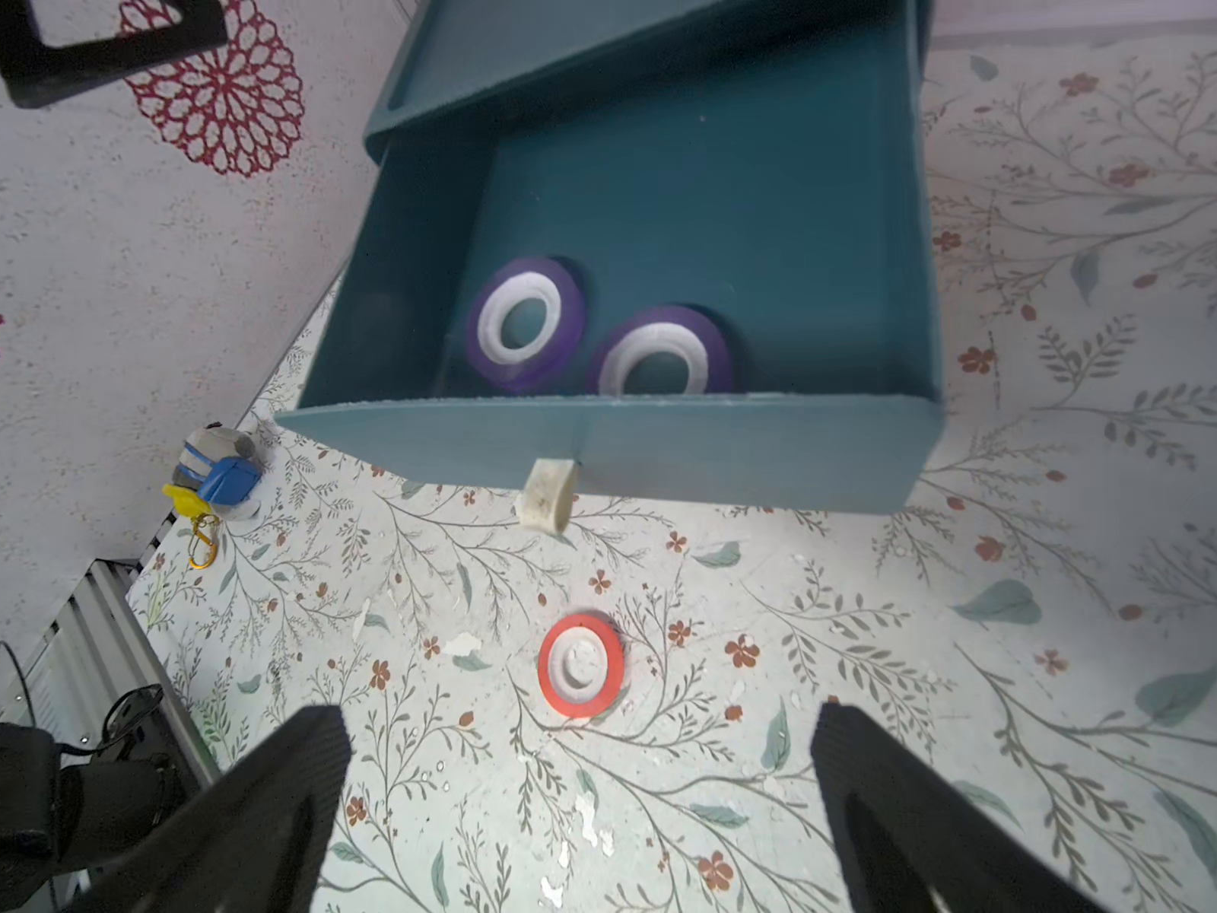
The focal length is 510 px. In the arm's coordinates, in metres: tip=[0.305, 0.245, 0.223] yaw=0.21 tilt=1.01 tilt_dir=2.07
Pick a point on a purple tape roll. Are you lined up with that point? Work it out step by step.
Purple tape roll: pixel (536, 277)
Going straight down, the gripper lands at: (746, 741)
Error right in the image ~ -0.037 m
Error up in the image ~ 0.154 m
Image right, in the arm's axes = (cos(yaw), sin(yaw)) = (cos(0.21), sin(0.21)) = (0.978, 0.208)
Image up, in the arm's axes = (-sin(yaw), cos(yaw)) = (-0.208, 0.978)
Move = error right * image right + error up * image up = -0.037 * (0.978, 0.208) + 0.154 * (-0.208, 0.978) = (-0.068, 0.143) m
New position = tip + move = (0.305, 0.245) + (-0.068, 0.143) = (0.237, 0.388) m
Length of the move = sqrt((-0.068)**2 + 0.143**2) = 0.158 m
Lined up (within 0.02 m)? 0.158 >= 0.02, so no
